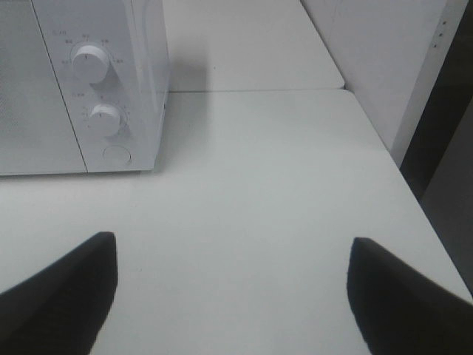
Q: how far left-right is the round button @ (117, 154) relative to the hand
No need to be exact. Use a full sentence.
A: The left/right gap between the gripper fingers and the round button @ (117, 154) measures 16 cm to the left.
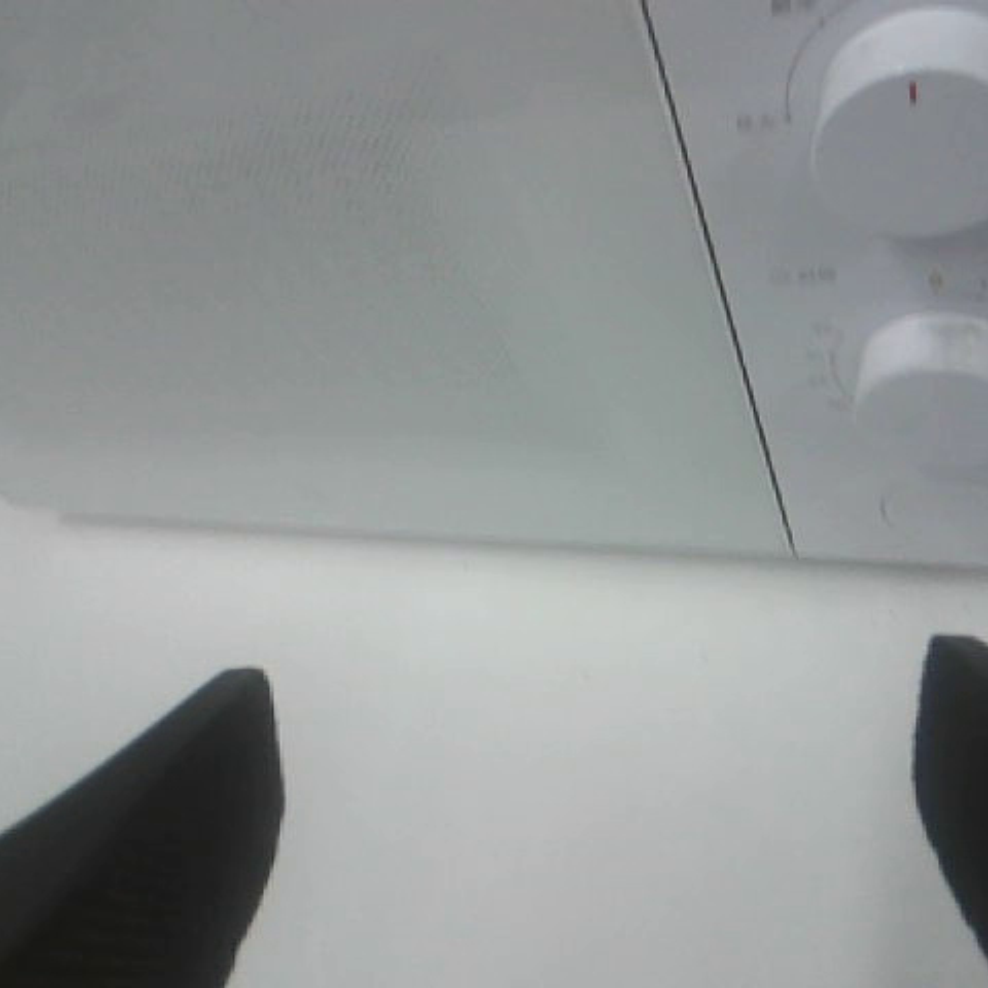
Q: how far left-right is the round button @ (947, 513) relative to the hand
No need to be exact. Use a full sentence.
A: The left/right gap between the gripper fingers and the round button @ (947, 513) measures 10 cm to the right.
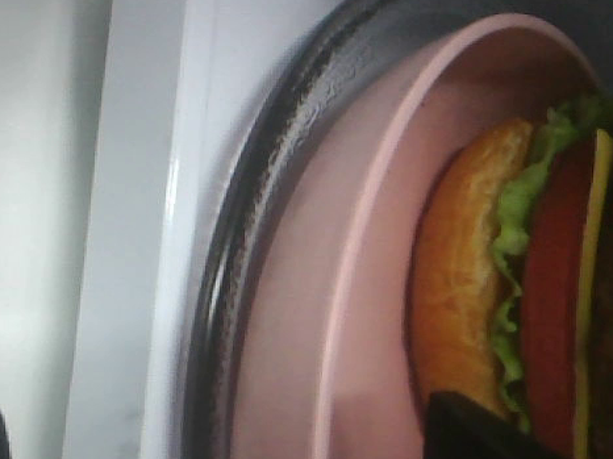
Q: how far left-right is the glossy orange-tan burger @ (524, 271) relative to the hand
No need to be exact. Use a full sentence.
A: The left/right gap between the gripper fingers and the glossy orange-tan burger @ (524, 271) measures 7 cm to the right.
